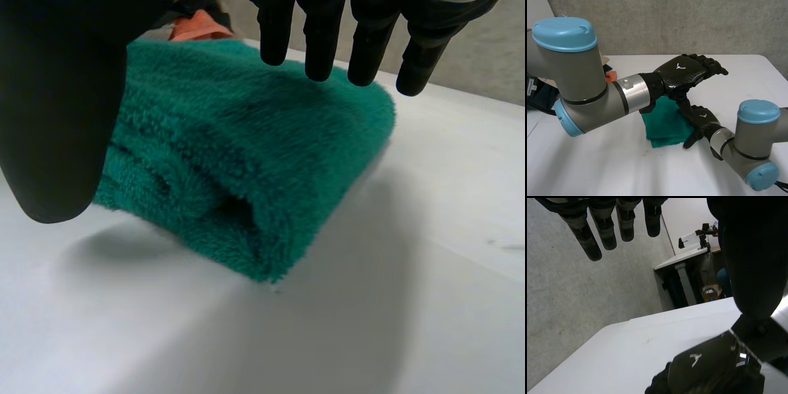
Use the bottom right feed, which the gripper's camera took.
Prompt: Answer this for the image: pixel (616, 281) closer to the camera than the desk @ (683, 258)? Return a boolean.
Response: true

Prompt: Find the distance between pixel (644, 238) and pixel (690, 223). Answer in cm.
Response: about 102.7 cm

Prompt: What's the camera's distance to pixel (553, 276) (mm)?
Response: about 707 mm

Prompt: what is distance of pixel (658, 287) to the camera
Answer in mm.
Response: about 1774 mm

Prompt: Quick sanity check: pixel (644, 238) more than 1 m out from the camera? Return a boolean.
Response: true

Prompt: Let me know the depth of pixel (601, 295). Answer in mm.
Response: about 945 mm

